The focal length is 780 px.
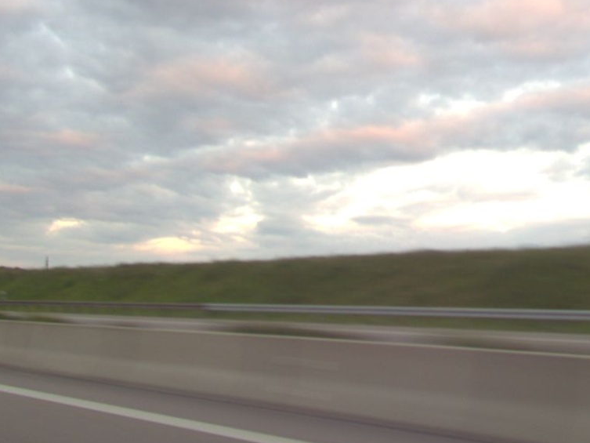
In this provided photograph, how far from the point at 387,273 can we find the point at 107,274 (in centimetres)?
3033

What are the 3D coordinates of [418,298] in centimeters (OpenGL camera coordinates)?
(584, -353, -3642)

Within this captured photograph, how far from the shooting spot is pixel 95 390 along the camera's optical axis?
463 inches

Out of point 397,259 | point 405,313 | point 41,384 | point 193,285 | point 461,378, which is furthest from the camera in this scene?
point 193,285

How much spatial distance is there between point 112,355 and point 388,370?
558 centimetres

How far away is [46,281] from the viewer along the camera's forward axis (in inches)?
2721

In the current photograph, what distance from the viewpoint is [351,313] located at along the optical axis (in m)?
33.3

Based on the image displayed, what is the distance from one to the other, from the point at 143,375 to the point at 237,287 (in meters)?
36.5

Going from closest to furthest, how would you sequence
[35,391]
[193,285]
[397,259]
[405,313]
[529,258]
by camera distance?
[35,391] < [405,313] < [529,258] < [397,259] < [193,285]

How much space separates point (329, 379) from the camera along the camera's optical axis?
8.61m

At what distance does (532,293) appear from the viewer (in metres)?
32.2

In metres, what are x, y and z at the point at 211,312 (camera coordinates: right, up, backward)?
(-4.18, -4.55, -40.47)

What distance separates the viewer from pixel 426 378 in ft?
24.9

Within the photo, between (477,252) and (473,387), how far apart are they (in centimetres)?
3197

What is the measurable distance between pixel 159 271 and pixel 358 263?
66.0ft

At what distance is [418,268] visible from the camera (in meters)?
39.5

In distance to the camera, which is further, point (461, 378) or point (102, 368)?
point (102, 368)

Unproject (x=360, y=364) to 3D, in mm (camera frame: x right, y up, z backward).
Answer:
(713, -1493, -8263)

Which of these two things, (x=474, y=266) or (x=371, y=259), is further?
(x=371, y=259)

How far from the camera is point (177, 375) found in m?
10.7

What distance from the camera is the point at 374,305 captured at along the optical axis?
125 ft

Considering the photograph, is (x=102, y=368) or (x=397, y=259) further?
(x=397, y=259)

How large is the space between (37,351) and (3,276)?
66665 mm
